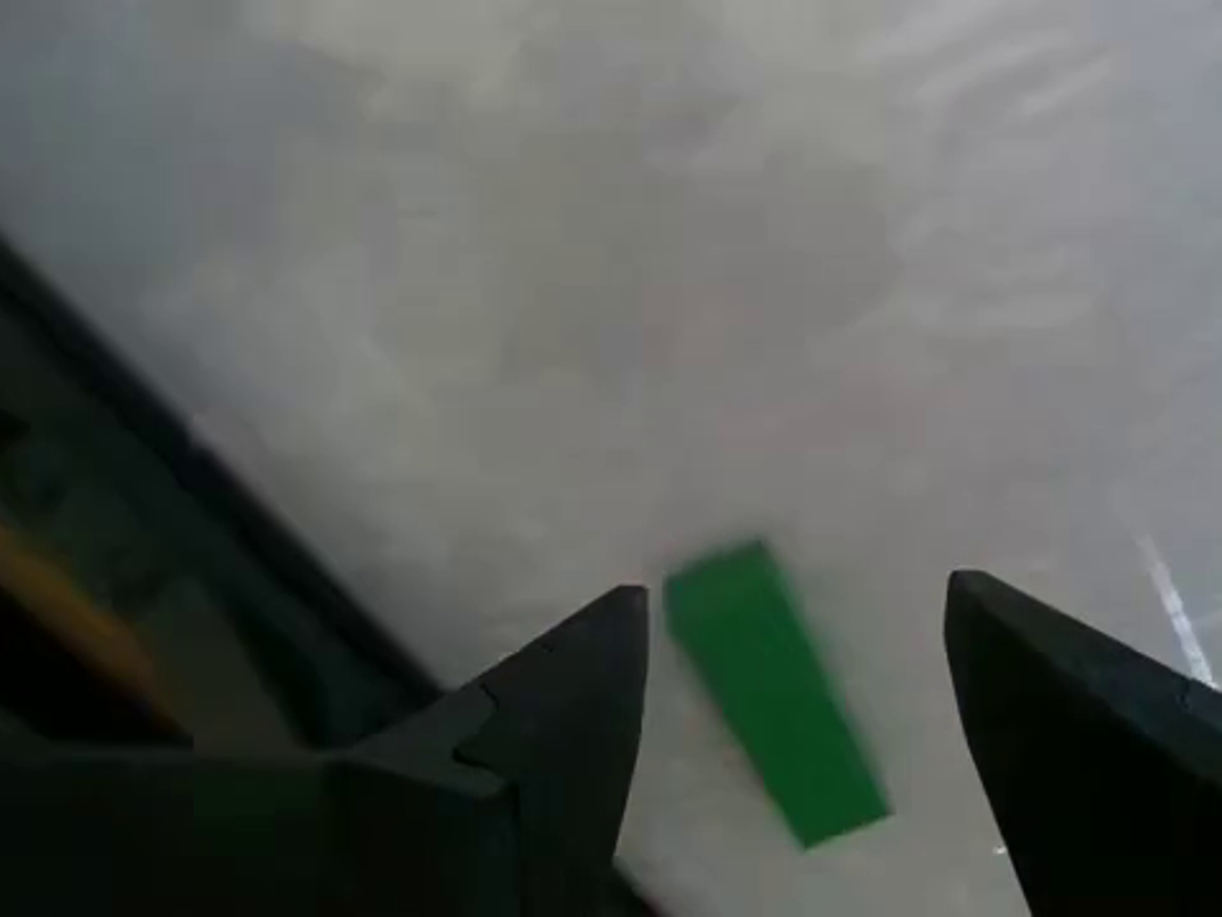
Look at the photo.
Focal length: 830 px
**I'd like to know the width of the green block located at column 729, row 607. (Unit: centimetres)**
~2.4 centimetres.

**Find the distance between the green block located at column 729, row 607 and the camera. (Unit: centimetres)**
~17.1 centimetres.

